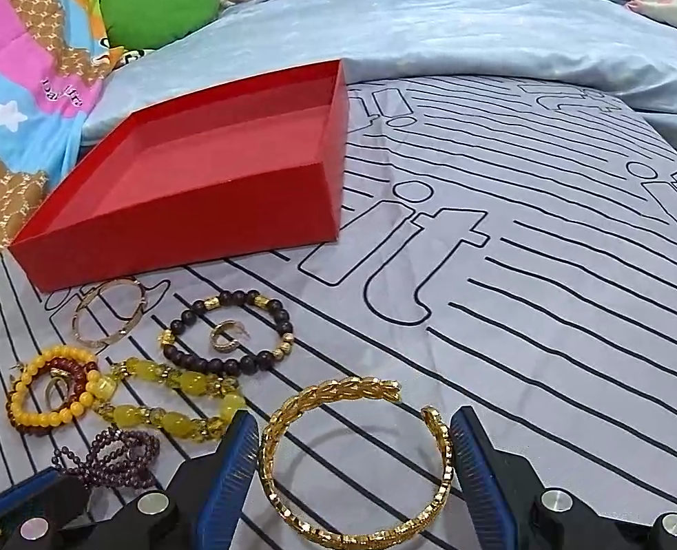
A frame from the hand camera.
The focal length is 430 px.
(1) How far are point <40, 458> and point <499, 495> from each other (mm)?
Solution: 221
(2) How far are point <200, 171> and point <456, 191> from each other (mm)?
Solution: 219
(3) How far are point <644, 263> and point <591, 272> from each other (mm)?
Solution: 36
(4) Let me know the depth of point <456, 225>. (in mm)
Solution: 235
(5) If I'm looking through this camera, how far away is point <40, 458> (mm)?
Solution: 170
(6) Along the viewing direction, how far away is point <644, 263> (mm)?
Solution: 186
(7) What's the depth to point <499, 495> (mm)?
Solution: 73
